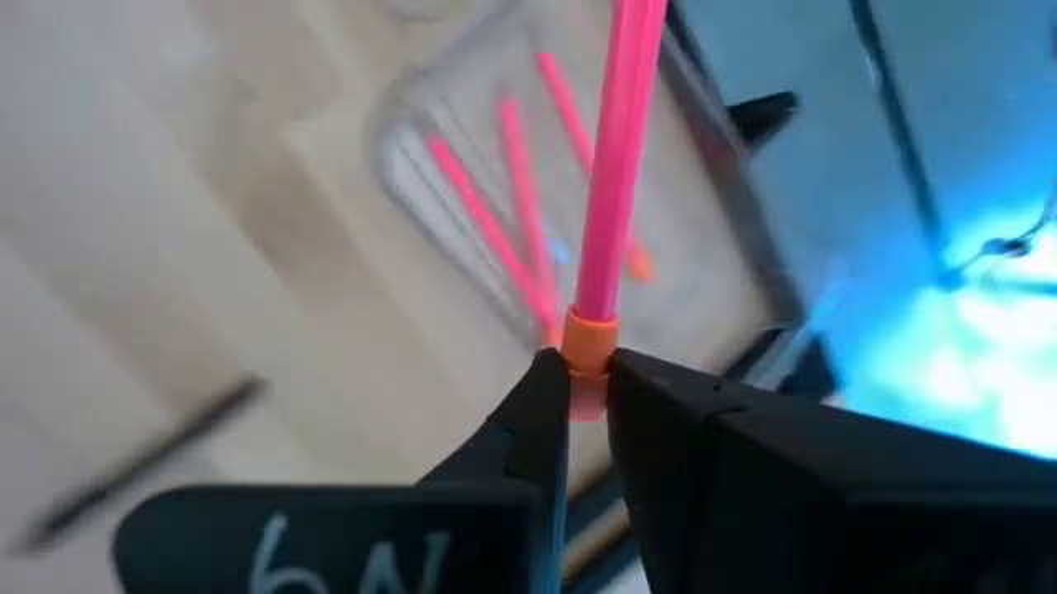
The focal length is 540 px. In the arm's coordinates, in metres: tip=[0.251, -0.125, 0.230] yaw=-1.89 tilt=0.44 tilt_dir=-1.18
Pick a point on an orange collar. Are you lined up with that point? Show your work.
Orange collar: pixel (590, 342)
Spot straight below the gripper: (581, 386)
Gap right in the image: about -0.003 m
Gap up in the image: about 0.011 m
Image right, in the arm's axes = (cos(yaw), sin(yaw)) = (cos(-1.89), sin(-1.89)) = (-0.314, -0.949)
Image up, in the arm's axes = (-sin(yaw), cos(yaw)) = (0.949, -0.314)
Move = gap right * image right + gap up * image up = -0.003 * (-0.314, -0.949) + 0.011 * (0.949, -0.314) = (0.011, -0.001) m
Goal = tip + move = (0.251, -0.125) + (0.011, -0.001) = (0.262, -0.126) m
Distance to move = sqrt(0.011^2 + (-0.001)^2) = 0.011 m
Lined up (within 0.02 m)? 0.011 < 0.02, so yes
